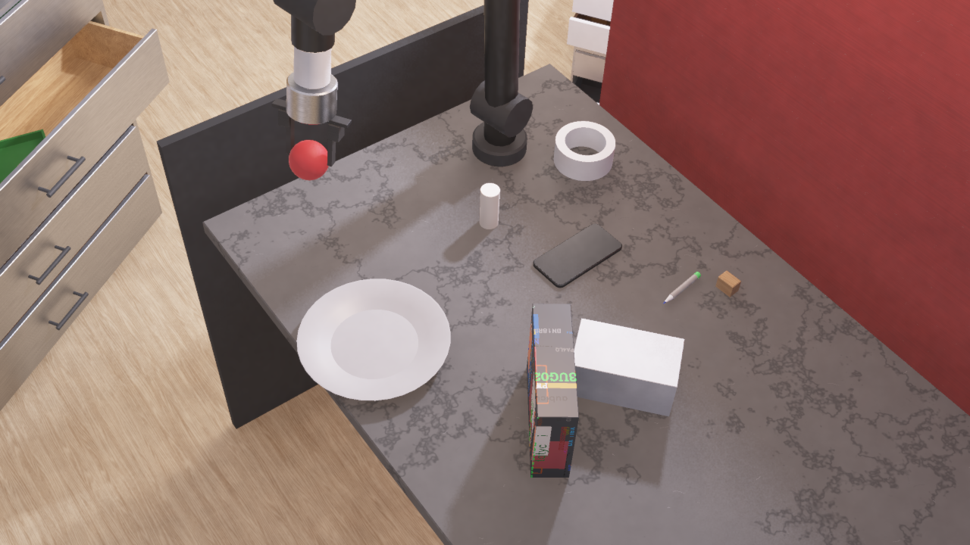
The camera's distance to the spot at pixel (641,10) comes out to two hundred nineteen centimetres.
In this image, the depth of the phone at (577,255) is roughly one hundred eighty-eight centimetres.
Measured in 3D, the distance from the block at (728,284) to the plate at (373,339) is fifty-nine centimetres.
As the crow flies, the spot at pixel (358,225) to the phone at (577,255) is thirty-nine centimetres.
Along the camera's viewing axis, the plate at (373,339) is one hundred seventy-six centimetres out.
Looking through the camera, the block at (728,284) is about one hundred eighty-two centimetres away.
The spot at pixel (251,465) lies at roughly two hundred forty-nine centimetres from the camera.
